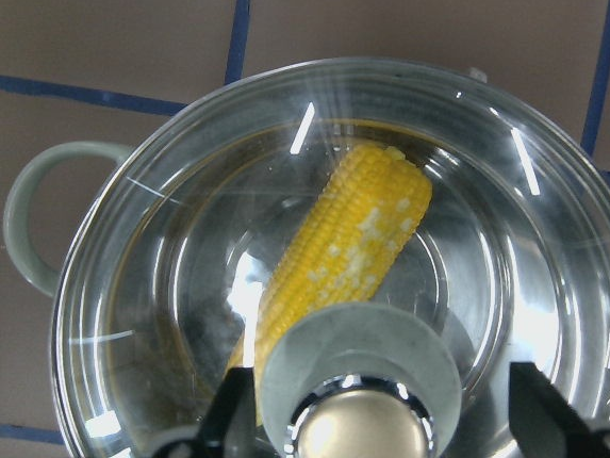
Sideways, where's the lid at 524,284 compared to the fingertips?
It comes to 86 mm right.
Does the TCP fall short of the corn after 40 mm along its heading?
Yes.
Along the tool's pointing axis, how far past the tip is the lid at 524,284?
110 mm in the pointing direction.
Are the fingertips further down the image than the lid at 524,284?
Yes.
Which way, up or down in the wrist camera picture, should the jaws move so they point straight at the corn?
Head up to aim at the corn.
